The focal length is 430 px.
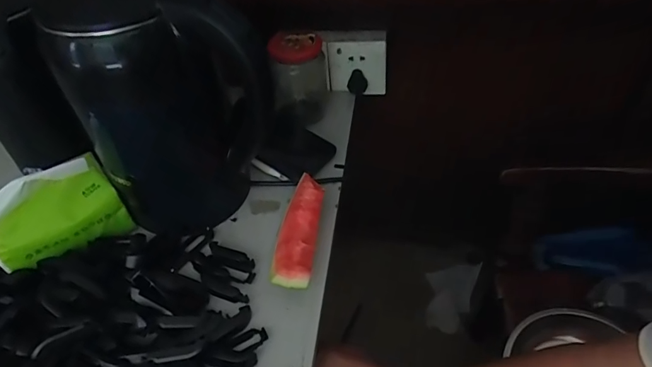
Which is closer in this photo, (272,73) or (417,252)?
(272,73)

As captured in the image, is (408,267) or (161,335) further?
(408,267)

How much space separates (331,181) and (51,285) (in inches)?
12.44

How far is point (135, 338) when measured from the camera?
377 mm

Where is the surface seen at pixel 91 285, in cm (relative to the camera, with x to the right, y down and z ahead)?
(-22.2, 9.7, 40.3)

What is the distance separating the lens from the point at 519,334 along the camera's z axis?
616mm

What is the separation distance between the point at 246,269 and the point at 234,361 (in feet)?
0.329

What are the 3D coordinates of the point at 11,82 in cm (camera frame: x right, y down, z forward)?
(-30.6, -9.9, 41.5)

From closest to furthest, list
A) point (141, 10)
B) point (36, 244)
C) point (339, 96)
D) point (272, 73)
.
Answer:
point (141, 10) → point (36, 244) → point (272, 73) → point (339, 96)

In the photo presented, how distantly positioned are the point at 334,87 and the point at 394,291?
565mm

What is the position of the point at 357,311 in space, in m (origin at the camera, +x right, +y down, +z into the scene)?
(0.074, 0.304, 1.009)

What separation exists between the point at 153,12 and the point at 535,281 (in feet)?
2.192

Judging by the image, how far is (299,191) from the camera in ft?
1.552

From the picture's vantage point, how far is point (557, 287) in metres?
0.685

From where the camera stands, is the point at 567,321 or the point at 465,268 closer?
the point at 567,321

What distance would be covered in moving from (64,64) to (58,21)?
0.112 feet

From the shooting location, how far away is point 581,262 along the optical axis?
722 mm

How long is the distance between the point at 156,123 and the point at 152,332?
0.191 meters

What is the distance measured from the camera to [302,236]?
0.449 metres

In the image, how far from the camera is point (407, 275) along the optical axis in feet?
3.442

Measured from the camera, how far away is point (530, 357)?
36.1 cm

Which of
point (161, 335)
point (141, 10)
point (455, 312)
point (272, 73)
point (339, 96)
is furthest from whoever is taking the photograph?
point (455, 312)

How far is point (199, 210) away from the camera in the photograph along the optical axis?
1.576ft
